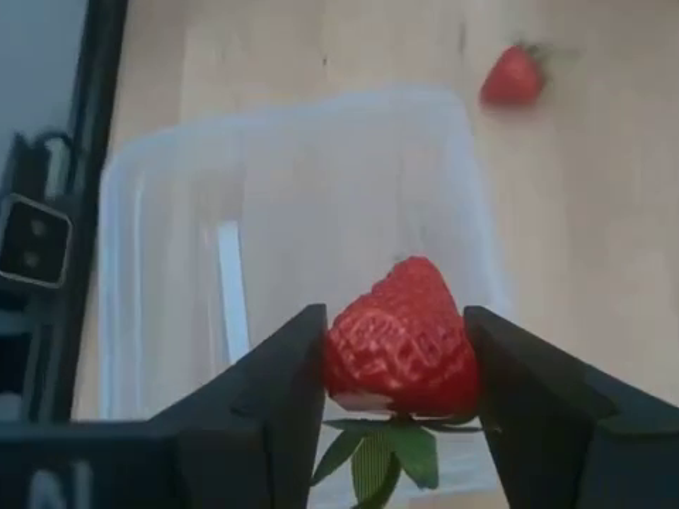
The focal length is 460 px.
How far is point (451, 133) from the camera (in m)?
0.272
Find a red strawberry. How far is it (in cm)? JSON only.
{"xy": [517, 78], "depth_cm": 25.8}
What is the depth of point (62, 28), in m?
0.321
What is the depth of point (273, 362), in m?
0.075
